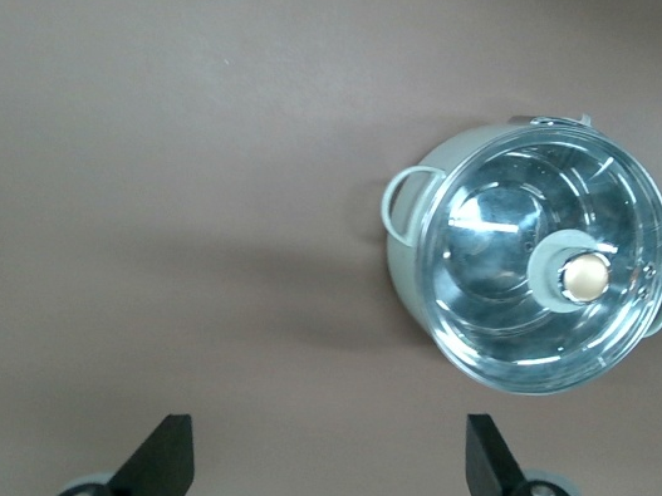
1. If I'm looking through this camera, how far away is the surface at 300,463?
The surface at 300,463 sits about 58.5 cm away.
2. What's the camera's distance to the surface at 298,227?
It's about 53.6 cm away.
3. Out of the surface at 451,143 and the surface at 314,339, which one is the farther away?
Farther: the surface at 314,339
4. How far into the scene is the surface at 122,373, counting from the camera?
Roughly 54.7 cm.
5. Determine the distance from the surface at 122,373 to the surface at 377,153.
Best guess: 36.9 cm.
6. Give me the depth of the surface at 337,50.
50.7 cm or so.
